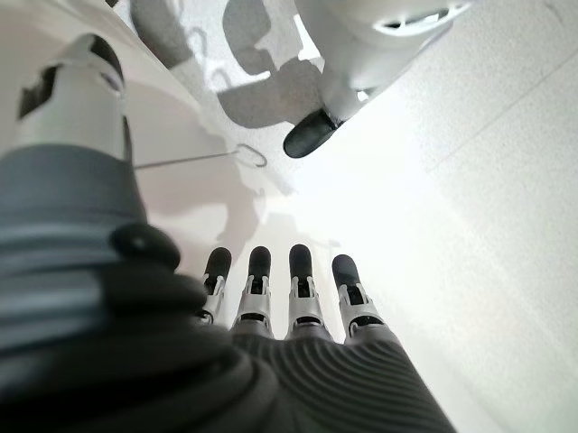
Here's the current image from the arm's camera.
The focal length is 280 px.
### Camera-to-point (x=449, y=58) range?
~60.0 centimetres.

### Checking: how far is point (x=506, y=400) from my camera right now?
~63.9 centimetres.

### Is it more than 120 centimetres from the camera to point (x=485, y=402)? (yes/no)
No.

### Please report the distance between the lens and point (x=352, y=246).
~66.9 centimetres.

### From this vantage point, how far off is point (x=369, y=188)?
~65.4 centimetres.

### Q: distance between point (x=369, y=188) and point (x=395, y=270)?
~19.8 centimetres.

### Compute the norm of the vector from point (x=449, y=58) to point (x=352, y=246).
~44.4 centimetres.

